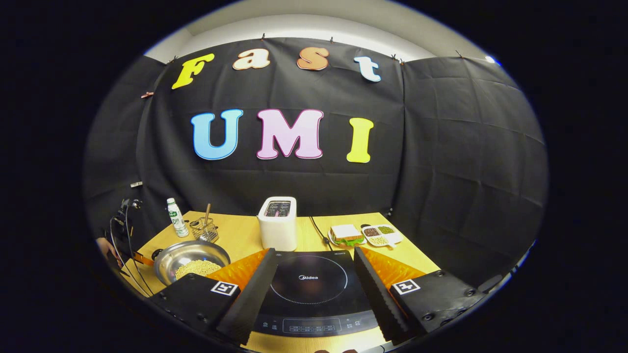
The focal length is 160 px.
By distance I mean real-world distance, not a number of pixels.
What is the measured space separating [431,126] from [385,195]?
65.4 cm

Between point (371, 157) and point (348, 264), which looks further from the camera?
point (371, 157)

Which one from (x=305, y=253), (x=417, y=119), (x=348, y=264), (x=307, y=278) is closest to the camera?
(x=307, y=278)

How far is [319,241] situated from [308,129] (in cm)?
66.5

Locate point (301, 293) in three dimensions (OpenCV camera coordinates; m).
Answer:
(-0.030, 0.300, 0.281)

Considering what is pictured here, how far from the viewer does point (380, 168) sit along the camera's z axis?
1.010 metres

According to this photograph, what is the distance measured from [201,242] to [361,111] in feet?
3.705

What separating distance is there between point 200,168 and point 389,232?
1090 mm

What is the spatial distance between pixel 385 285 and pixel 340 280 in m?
0.333

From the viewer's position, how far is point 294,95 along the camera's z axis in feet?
2.626

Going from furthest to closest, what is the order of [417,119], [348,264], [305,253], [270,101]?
[417,119] > [270,101] > [305,253] > [348,264]

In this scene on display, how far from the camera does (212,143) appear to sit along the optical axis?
0.766 m

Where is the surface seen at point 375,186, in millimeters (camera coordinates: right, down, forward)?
(411, 42, 1028)

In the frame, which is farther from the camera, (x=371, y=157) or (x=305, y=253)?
(x=371, y=157)

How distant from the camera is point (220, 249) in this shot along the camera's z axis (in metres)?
0.398

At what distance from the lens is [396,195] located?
106.0 cm

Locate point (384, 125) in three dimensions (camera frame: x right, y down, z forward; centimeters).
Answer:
(47.2, -42.6, 95.0)

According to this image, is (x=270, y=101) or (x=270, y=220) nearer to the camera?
(x=270, y=220)

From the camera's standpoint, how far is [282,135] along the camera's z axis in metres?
0.847

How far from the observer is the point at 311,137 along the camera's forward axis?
88.1cm

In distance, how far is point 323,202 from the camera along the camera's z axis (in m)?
0.980

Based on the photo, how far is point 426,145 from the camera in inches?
33.30

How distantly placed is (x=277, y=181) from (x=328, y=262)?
0.618 metres
